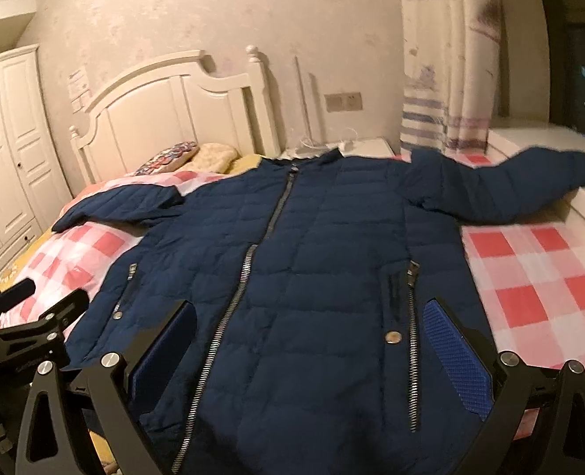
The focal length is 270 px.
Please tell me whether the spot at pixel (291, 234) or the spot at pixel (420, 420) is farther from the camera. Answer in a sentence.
Between the spot at pixel (420, 420) and the spot at pixel (291, 234), the one that lies farther from the camera is the spot at pixel (291, 234).
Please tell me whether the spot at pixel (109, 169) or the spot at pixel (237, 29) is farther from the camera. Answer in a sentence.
Between the spot at pixel (237, 29) and the spot at pixel (109, 169), the one that lies farther from the camera is the spot at pixel (109, 169).
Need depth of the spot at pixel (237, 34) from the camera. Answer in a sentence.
From the lens, the spot at pixel (237, 34) is about 41.2 inches away.
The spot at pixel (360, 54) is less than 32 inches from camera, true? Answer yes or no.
no
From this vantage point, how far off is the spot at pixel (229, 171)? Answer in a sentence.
The scene depth at the spot at pixel (229, 171) is 48.2 inches.
